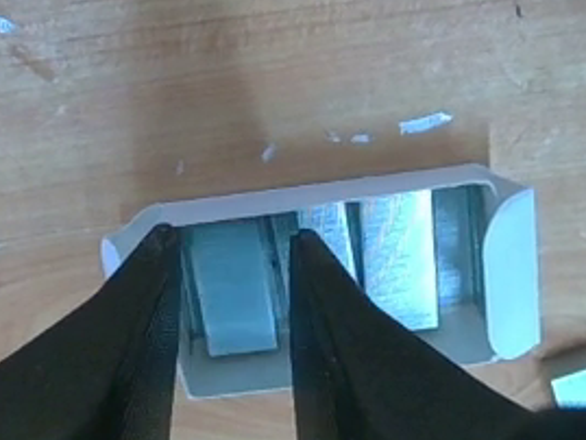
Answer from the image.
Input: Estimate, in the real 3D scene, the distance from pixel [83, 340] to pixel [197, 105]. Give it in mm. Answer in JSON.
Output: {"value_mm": 65}
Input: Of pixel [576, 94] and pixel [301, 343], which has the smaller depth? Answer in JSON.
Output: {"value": "pixel [301, 343]"}
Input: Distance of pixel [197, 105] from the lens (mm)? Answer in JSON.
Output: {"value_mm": 153}
